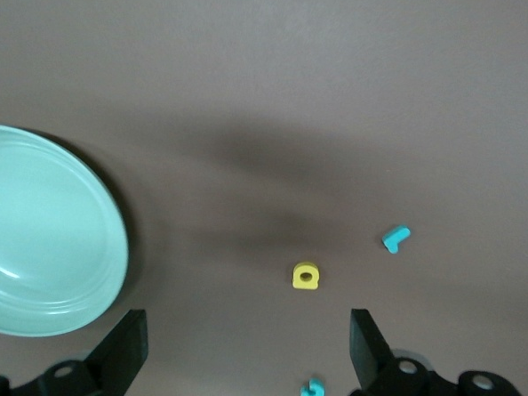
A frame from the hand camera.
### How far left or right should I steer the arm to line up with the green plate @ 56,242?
189 millimetres left

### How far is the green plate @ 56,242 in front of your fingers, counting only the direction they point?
about 153 millimetres

